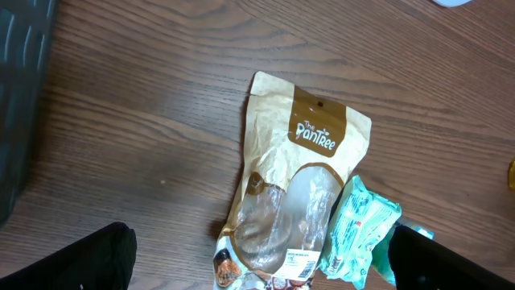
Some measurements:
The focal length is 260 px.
> Left or right: which way must the jaws travel to line up with the pouch at 298,193?
Right.
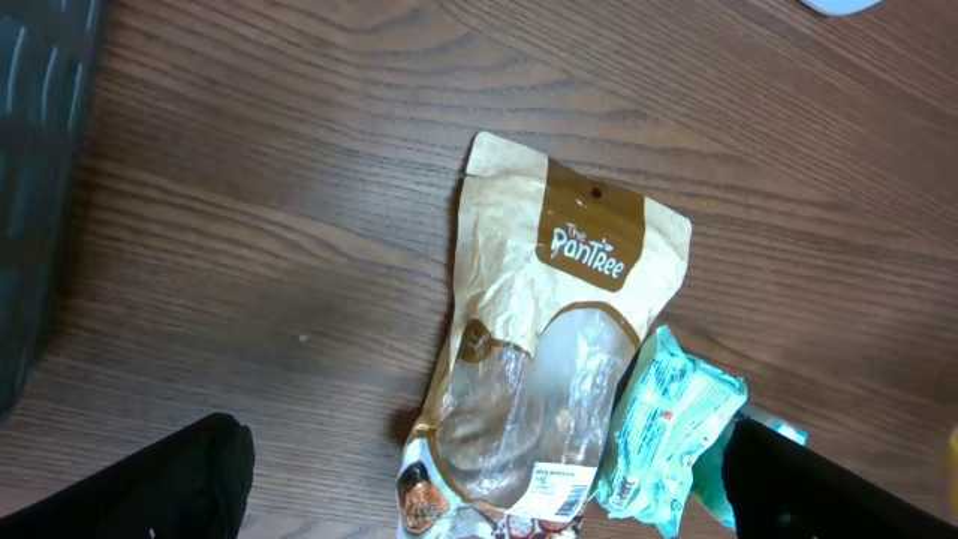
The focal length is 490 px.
> Left or right: which way must the jaws travel to line up with the pouch at 547,337?
Right.
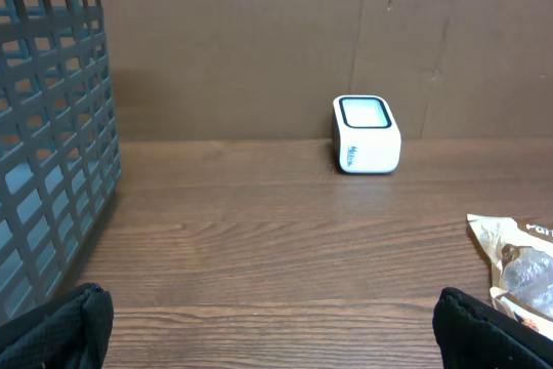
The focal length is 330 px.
> Left or right: which way must the jaws travel to line up with the scanner?
Right.
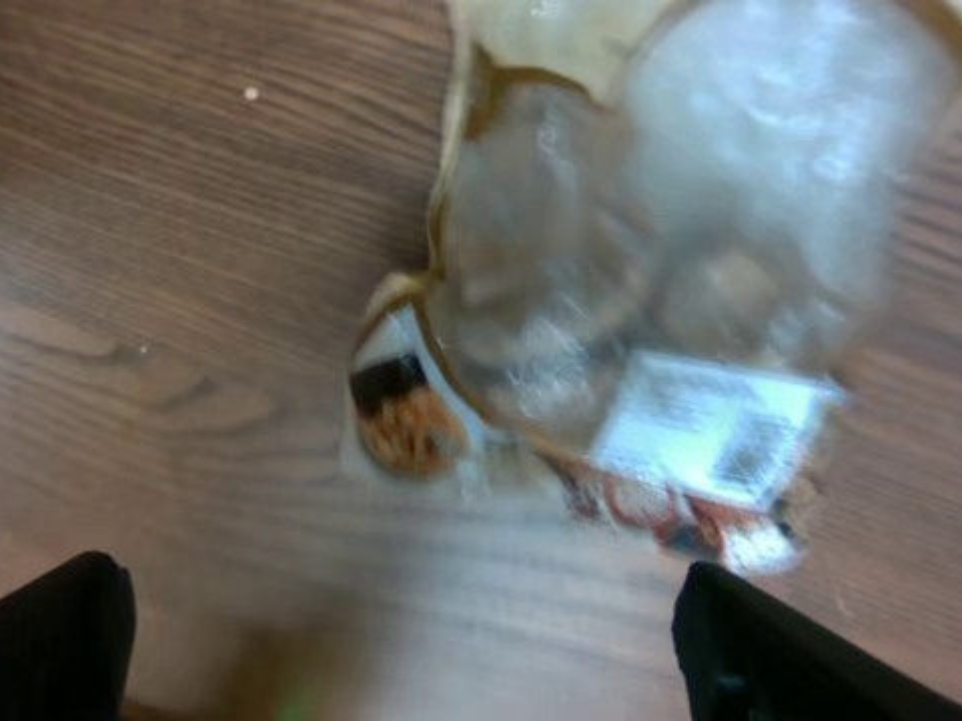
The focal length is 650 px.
> Left or right: which way must the jaws travel to line up with the snack pouch at 678,221?
Right.
